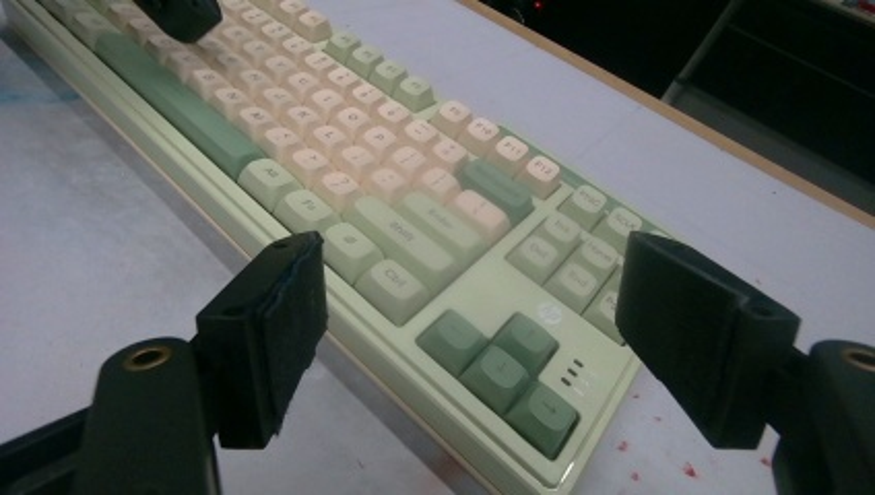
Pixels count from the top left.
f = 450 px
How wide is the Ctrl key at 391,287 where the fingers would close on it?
roughly 2.2 centimeters
